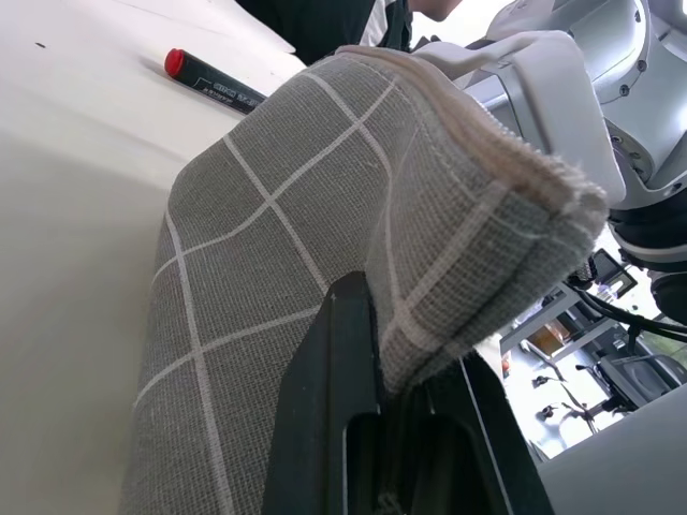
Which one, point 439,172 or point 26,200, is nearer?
point 439,172

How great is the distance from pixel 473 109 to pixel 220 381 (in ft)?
0.248

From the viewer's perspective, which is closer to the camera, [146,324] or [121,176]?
[146,324]

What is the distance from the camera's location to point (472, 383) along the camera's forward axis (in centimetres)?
6.1

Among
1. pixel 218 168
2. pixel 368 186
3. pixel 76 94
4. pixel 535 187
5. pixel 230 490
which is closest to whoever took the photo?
pixel 535 187

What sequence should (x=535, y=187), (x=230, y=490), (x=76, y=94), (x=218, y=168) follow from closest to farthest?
(x=535, y=187), (x=230, y=490), (x=218, y=168), (x=76, y=94)

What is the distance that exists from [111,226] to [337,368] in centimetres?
12.1

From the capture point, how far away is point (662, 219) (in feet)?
0.736

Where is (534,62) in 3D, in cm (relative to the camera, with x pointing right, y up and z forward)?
(4.9, 5.0, 10.5)

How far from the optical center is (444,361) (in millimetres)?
61

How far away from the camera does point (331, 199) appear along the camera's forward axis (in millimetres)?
113

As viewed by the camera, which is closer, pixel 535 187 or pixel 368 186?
pixel 535 187

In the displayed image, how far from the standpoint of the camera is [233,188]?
0.136 m

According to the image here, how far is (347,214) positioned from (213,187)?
0.192ft

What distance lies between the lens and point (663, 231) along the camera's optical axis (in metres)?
0.229

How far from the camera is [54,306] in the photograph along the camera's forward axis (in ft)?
0.375

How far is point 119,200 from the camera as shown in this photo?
16.2 centimetres

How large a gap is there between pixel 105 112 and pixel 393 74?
0.521 feet

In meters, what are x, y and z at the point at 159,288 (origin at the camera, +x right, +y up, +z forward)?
(-0.056, -0.009, 0.132)

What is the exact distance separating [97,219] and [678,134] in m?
0.234

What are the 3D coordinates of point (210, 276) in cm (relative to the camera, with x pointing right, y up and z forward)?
(-3.7, -0.5, 12.1)

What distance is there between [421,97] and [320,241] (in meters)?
0.042

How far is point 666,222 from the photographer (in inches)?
8.87
